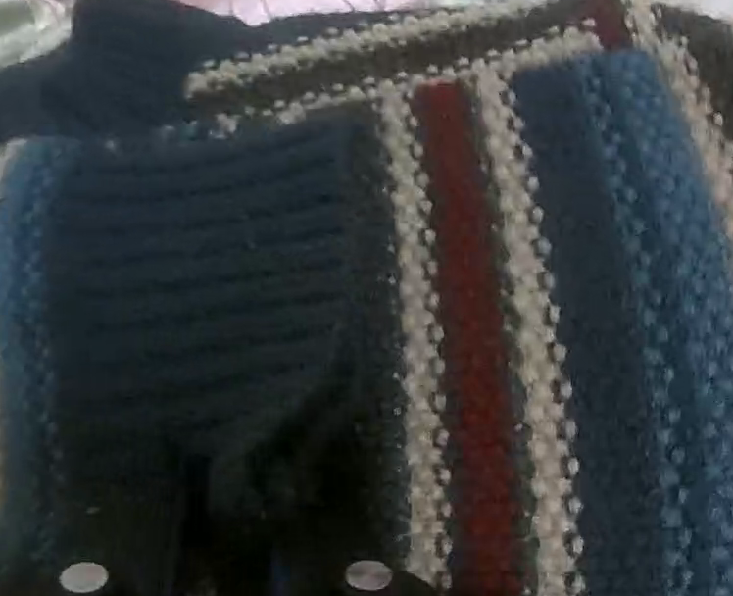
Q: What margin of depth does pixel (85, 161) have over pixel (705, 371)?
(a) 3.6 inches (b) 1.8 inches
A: (b)
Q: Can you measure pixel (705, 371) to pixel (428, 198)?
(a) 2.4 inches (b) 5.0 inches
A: (a)
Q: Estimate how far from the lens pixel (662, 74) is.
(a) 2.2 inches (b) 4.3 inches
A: (b)
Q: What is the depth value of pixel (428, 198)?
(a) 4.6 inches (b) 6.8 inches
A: (a)
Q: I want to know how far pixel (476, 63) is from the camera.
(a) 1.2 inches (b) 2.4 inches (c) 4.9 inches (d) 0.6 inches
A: (c)
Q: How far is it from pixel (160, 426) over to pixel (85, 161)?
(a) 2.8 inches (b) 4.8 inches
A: (a)
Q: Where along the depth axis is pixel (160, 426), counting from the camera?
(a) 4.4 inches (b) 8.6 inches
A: (a)
